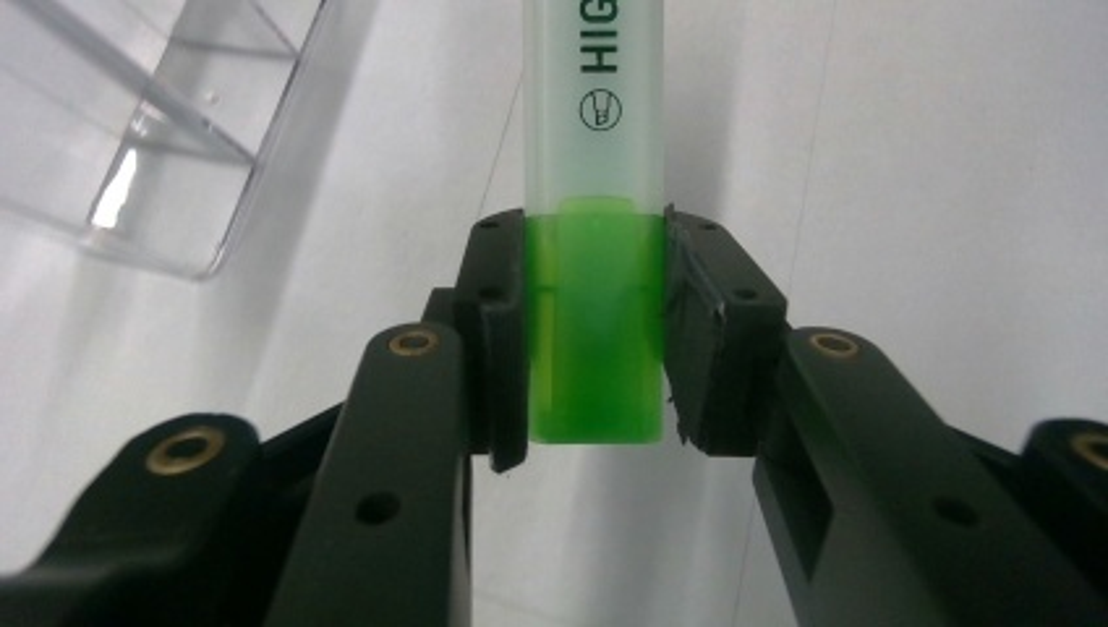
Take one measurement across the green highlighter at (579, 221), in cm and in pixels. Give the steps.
Physical span ≈ 2.2 cm
Endpoints: (525, 222), (661, 221)
Span in the image = √((661 − 525)² + (222 − 221)²) = 136 px
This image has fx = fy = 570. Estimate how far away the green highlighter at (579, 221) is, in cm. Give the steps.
Distance = focal length × physical span ÷ span in the image = 570 × 2.2 ÷ 136 = 9.2 cm
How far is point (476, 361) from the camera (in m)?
0.081
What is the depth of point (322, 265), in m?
0.178
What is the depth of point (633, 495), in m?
0.147
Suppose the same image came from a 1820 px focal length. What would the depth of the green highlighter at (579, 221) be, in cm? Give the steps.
Distance = focal length × physical span ÷ span in the image = 1820 × 2.2 ÷ 136 = 29.4 cm
